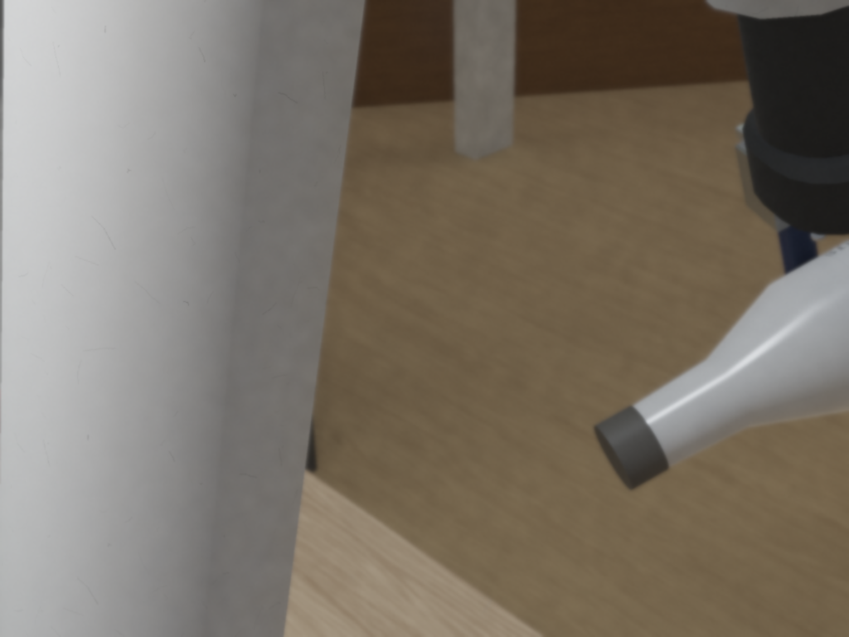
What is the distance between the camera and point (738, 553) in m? about 2.04 m
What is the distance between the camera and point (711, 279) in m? about 2.88 m
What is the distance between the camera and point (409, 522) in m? about 2.13 m
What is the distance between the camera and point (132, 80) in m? about 0.23 m
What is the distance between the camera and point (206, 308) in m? about 0.25 m
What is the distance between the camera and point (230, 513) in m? about 0.28 m
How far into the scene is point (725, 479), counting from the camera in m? about 2.22 m
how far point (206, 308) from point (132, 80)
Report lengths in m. about 0.05 m
